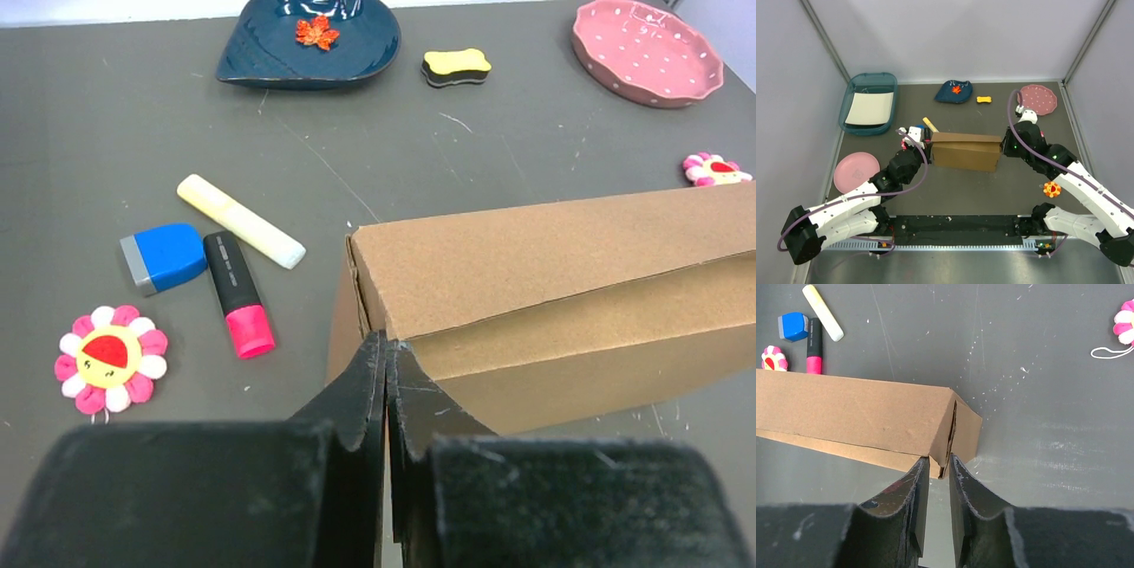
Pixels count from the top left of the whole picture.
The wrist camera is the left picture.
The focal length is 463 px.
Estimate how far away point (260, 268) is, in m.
0.362
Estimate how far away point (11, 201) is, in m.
0.357
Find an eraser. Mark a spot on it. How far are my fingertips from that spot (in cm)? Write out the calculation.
Where the fingertips would meet: pixel (386, 344), depth ≈ 14.9 cm
Eraser: pixel (164, 256), depth ≈ 33.2 cm
Ahead = object depth - fingertip depth = 33.2 - 14.9 = 18.3 cm
Right of the fingertips ≈ -16.0 cm
Down from the fingertips ≈ -4.0 cm
Distance = √(ahead² + right² + down²) = √(18.3² + (-16.0)² + (-4.0)²) = 24.6 cm
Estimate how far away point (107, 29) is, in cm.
46.8
